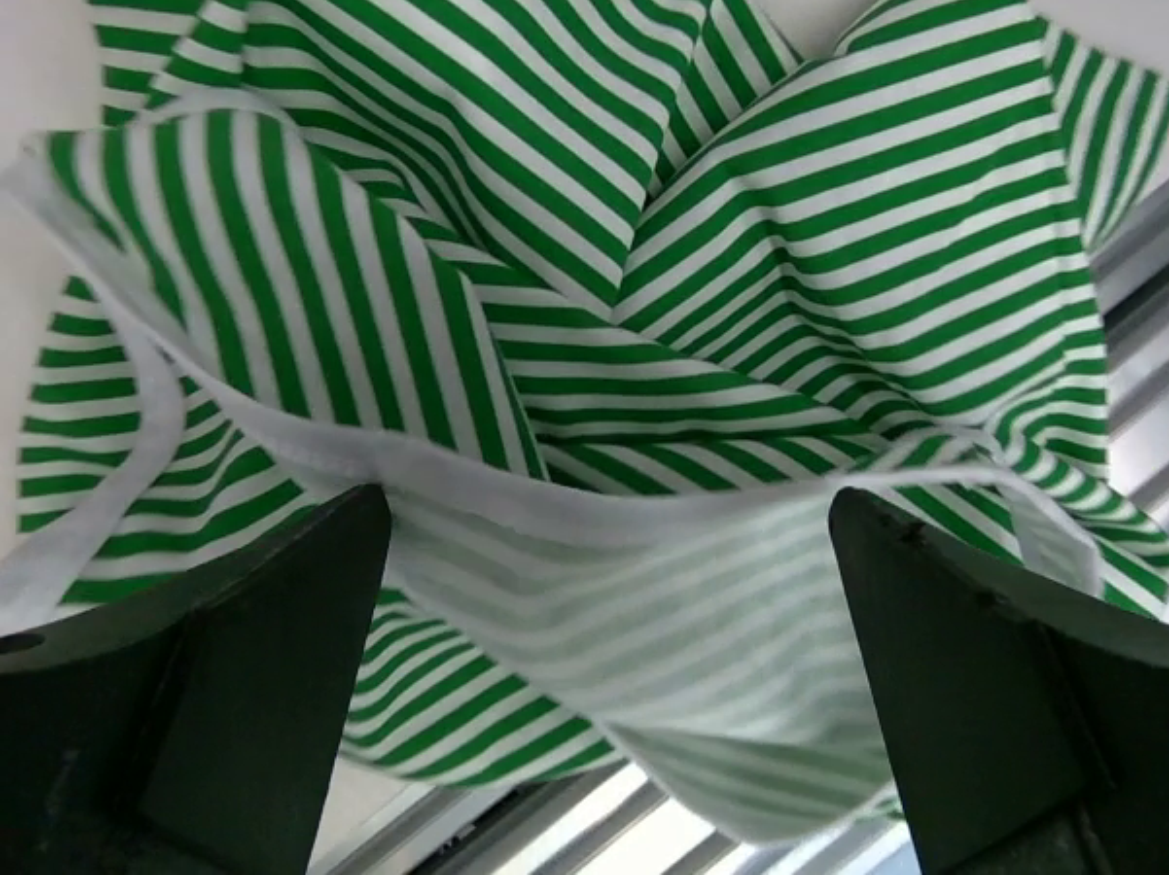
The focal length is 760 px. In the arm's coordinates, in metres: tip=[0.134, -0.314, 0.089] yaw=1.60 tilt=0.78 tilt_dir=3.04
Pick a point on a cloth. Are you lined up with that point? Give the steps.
Cloth: pixel (502, 232)
Where the gripper would land if lowered vertically: (615, 513)
Offset right in the picture: about -0.022 m
Offset up in the picture: about 0.061 m
Picture right, in the arm's axes = (cos(yaw), sin(yaw)) = (cos(1.60), sin(1.60)) = (-0.029, 1.000)
Picture up, in the arm's axes = (-sin(yaw), cos(yaw)) = (-1.000, -0.029)
Move = offset right * picture right + offset up * picture up = -0.022 * (-0.029, 1.000) + 0.061 * (-1.000, -0.029) = (-0.060, -0.024) m
Goal = tip + move = (0.134, -0.314) + (-0.060, -0.024) = (0.074, -0.338) m
Length of the move = sqrt((-0.060)^2 + (-0.024)^2) = 0.065 m
Lined up (within 0.02 m)? 0.065 >= 0.02, so no
